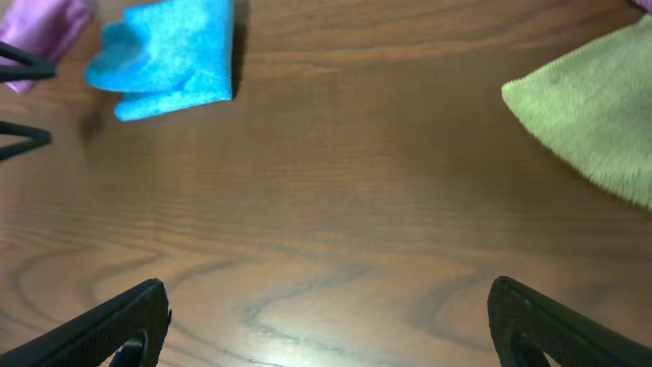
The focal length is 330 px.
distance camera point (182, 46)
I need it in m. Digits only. 0.332
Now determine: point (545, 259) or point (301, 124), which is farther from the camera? point (301, 124)
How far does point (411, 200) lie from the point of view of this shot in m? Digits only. 0.261
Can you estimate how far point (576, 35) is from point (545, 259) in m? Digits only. 0.176
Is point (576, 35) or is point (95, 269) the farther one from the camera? point (95, 269)
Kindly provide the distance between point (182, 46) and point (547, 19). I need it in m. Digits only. 0.330
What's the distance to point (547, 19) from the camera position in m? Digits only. 0.265
